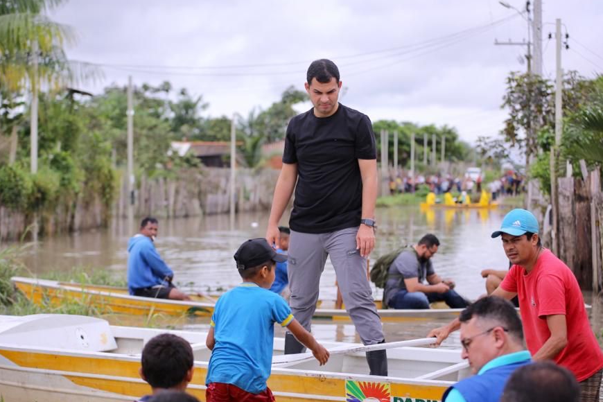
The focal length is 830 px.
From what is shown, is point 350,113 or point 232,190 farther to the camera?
point 232,190

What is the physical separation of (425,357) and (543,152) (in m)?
14.9

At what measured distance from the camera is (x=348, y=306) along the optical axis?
5.73 m

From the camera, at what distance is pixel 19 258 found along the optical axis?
19.1 m

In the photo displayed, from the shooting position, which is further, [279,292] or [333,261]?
[279,292]

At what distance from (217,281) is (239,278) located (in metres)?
0.42

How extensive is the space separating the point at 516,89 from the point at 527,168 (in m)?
2.34

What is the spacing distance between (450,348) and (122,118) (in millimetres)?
38938

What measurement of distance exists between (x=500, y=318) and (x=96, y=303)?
28.1ft

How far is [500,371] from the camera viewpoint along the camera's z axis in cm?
298

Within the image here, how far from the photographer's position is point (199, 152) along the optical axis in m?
53.0

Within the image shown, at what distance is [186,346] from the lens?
3.65 m

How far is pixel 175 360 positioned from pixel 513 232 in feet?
6.49

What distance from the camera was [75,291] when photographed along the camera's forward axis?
11.2m

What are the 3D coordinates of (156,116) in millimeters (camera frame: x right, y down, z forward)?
(-8916, -5197, 51410)

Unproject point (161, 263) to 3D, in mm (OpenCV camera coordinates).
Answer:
(-1868, 835, 11100)

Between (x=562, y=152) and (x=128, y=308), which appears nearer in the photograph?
(x=128, y=308)

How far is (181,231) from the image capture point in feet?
95.8

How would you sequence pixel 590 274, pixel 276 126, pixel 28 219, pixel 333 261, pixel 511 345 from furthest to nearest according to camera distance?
pixel 276 126, pixel 28 219, pixel 590 274, pixel 333 261, pixel 511 345

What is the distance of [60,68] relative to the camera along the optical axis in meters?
24.8

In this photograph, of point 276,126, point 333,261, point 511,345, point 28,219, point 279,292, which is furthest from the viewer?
point 276,126

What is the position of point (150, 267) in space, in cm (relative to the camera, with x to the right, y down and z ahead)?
(-201, 89, 1110)

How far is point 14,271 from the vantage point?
12.9m
